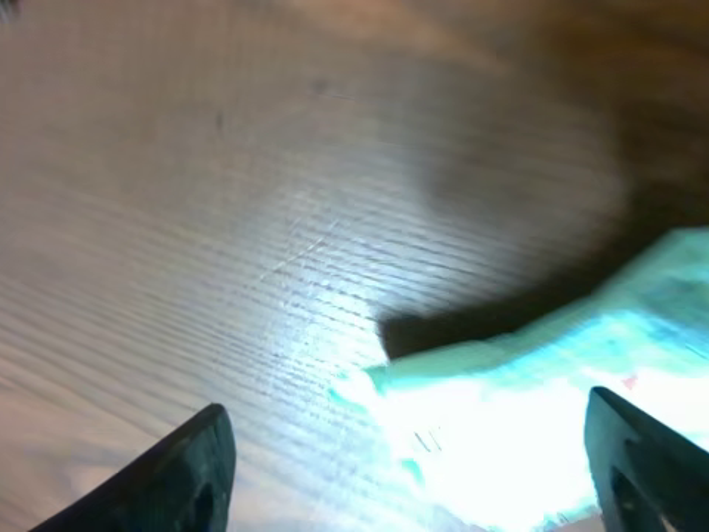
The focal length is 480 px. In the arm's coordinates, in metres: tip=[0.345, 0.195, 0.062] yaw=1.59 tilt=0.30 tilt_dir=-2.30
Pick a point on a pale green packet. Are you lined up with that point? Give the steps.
Pale green packet: pixel (669, 339)
Where the gripper would land: (444, 321)
Offset right in the picture ≈ 0.061 m
Offset up in the picture ≈ 0.009 m (measured in the arm's xy plane; from this camera angle, the point appears below the landing spot)
Picture right, in the arm's axes = (cos(yaw), sin(yaw)) = (cos(1.59), sin(1.59)) = (-0.019, 1.000)
Picture up, in the arm's axes = (-sin(yaw), cos(yaw)) = (-1.000, -0.019)
Move = offset right × picture right + offset up × picture up = 0.061 × (-0.019, 1.000) + 0.009 × (-1.000, -0.019) = (-0.010, 0.061) m
New position = tip + move = (0.345, 0.195) + (-0.010, 0.061) = (0.335, 0.256) m
Distance to move = √((-0.010)² + 0.061²) = 0.062 m
Lined up (within 0.02 m)? 0.062 ≥ 0.02, so no
